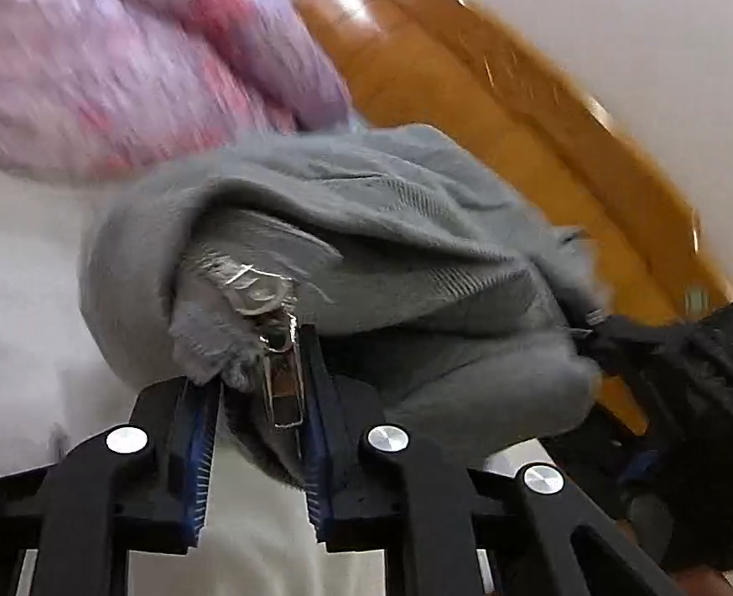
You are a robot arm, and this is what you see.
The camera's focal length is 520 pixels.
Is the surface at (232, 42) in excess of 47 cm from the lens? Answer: Yes
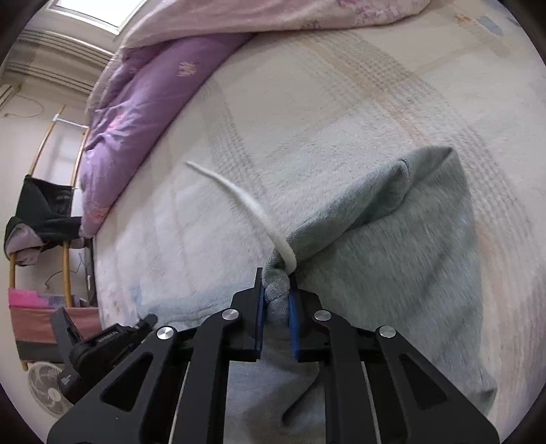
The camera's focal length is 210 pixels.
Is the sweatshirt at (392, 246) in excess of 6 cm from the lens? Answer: Yes
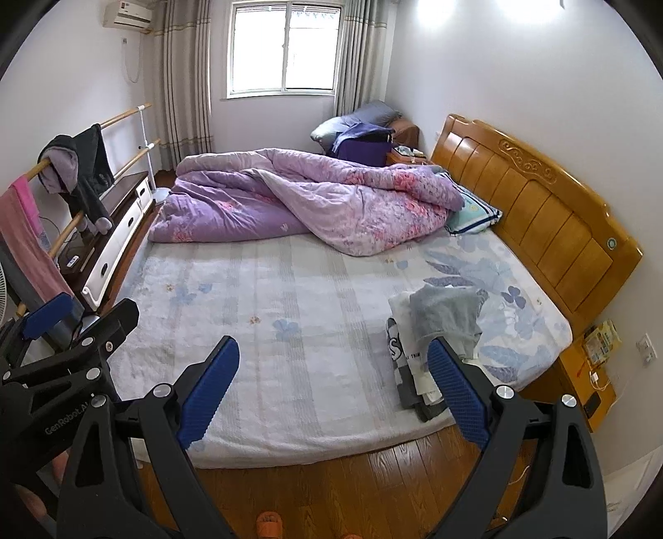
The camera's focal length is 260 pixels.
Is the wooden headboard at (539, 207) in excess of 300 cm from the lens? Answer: No
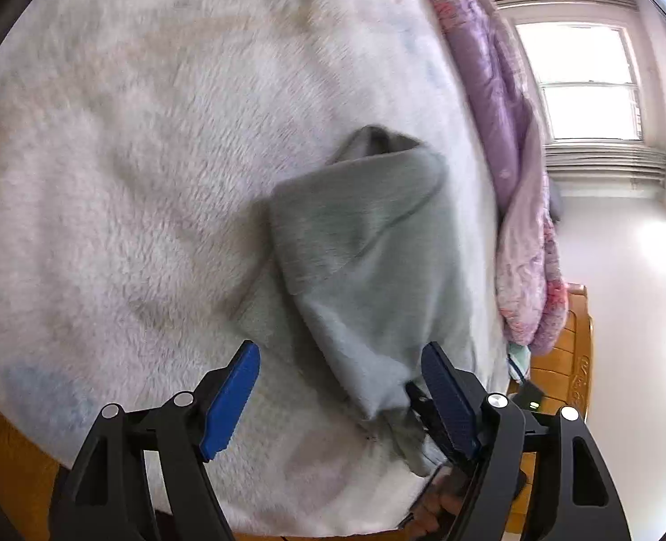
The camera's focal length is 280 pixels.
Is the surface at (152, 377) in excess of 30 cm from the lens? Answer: No
